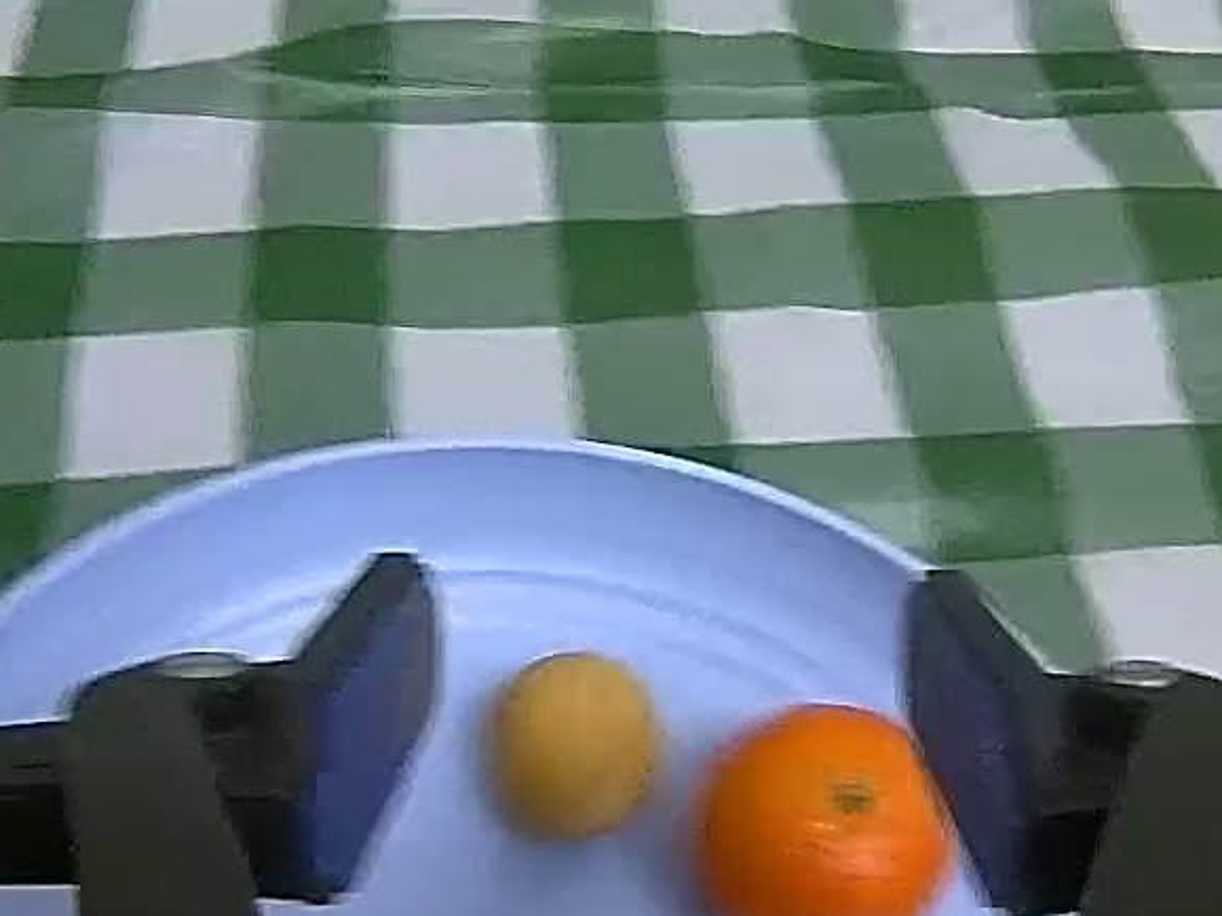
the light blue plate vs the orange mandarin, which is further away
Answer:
the light blue plate
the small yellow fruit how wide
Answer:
roughly 25 mm
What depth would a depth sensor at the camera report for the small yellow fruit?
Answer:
roughly 213 mm
